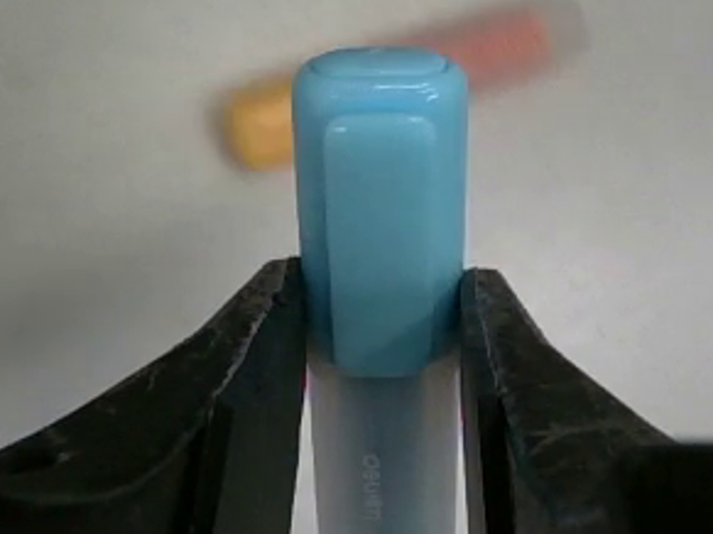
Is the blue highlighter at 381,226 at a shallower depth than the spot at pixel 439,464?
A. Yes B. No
A
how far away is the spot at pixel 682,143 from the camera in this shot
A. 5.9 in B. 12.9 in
B
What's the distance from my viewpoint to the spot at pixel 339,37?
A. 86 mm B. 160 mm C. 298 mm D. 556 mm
C
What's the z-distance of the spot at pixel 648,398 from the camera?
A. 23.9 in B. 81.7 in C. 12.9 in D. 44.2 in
C
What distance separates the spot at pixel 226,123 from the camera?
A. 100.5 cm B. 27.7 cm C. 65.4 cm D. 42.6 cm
B
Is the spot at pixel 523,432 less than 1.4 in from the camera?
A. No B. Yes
A
